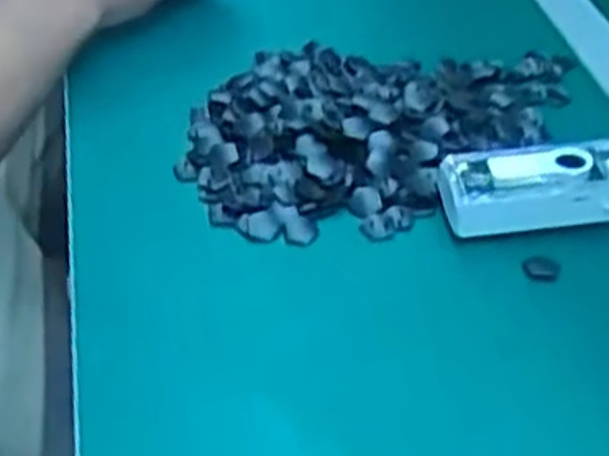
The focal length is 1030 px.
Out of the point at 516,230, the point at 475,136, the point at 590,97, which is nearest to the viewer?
the point at 516,230

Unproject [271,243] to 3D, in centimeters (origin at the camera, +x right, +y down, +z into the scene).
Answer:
(-1.8, 0.9, 56.2)

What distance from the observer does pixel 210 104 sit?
0.65 meters

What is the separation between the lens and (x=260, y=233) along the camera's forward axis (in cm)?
56.2

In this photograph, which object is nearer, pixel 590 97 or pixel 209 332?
pixel 209 332

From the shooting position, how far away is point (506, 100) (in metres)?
0.64

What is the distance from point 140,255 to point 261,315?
7.5cm

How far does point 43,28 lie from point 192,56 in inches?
4.43

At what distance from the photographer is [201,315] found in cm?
56.8

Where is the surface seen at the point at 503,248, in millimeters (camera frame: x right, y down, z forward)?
(108, 11, 552)

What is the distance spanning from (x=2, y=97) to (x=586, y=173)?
12.92 inches

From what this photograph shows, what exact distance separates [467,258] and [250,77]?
0.19m

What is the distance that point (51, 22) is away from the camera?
2.008ft

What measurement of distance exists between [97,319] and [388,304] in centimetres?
16.0

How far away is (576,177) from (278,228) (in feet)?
0.54

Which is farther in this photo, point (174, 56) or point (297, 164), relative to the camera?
point (174, 56)

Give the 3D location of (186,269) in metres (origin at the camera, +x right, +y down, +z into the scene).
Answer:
(-0.065, 0.023, 0.567)

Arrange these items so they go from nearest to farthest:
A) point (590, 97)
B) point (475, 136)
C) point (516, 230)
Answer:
point (516, 230) → point (475, 136) → point (590, 97)

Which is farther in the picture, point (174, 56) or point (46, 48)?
point (174, 56)

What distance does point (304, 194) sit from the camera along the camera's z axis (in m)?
0.57

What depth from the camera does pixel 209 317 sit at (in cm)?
56.9

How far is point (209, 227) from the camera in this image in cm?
57.1

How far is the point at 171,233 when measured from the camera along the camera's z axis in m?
0.57
